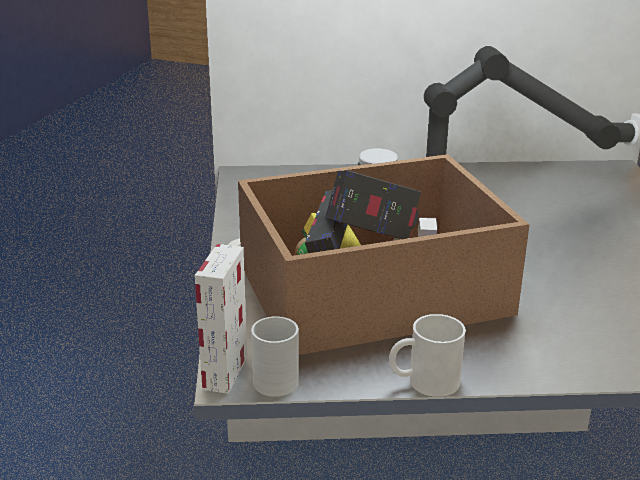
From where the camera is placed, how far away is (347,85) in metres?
1.977

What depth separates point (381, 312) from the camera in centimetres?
141.2

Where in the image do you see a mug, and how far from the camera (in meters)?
(433, 357), 1.280 meters

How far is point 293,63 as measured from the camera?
1.947m

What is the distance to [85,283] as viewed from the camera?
3154 mm

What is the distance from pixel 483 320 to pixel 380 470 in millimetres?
971

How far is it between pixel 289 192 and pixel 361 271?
0.948 feet

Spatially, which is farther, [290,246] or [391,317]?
[290,246]

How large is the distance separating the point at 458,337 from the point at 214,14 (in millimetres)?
936

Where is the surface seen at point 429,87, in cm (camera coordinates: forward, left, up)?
(186.7, -22.6, 31.5)

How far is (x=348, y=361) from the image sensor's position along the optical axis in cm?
138.6

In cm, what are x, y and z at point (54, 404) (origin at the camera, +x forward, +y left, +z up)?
(256.1, 75.3, -46.6)

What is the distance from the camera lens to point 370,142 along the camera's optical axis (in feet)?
6.702

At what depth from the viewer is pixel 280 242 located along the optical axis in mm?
1366

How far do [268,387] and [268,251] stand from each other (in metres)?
0.226

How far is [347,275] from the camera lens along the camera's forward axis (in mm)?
1360

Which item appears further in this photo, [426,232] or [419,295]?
[426,232]

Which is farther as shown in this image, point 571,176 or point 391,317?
point 571,176
